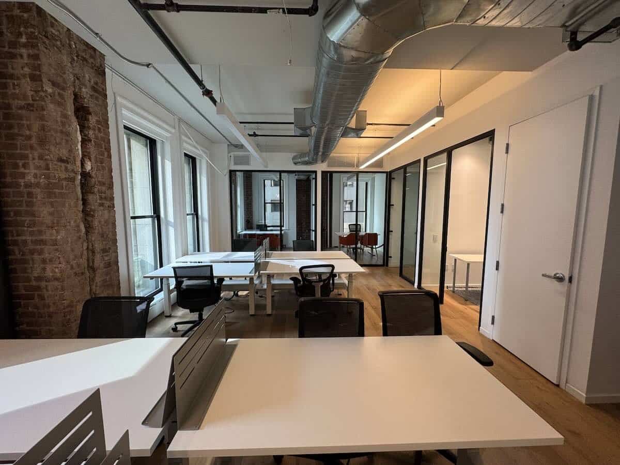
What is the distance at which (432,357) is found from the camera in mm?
1481

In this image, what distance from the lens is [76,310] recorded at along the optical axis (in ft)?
7.39

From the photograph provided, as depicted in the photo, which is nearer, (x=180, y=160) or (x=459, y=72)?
(x=459, y=72)

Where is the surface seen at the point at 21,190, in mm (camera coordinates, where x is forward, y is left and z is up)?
(2047, 2372, 346)

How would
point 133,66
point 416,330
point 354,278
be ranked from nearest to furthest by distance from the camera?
point 416,330 → point 133,66 → point 354,278

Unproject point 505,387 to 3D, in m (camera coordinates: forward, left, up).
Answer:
(1.21, -0.95, -0.75)

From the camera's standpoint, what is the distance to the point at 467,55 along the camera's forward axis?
230 cm

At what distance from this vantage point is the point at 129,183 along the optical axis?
3.50 m

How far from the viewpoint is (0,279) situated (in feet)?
6.69

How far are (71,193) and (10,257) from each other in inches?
27.2

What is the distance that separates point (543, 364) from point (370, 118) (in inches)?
164

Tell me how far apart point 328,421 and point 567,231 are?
256cm

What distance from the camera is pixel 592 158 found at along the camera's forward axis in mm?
1999

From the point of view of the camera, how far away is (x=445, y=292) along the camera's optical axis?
16.1ft

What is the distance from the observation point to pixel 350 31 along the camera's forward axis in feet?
4.78

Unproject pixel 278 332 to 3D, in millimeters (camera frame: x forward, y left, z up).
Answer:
(3234, 406, -1305)

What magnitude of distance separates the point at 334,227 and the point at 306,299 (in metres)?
5.87

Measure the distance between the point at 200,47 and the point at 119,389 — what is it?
262 centimetres

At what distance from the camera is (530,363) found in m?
2.53

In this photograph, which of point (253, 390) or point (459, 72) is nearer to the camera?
point (253, 390)

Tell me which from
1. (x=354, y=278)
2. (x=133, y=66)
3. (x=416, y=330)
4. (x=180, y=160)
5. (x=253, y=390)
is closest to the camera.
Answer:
(x=253, y=390)

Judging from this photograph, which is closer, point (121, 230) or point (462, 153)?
point (121, 230)

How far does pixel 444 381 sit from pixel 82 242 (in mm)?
3111
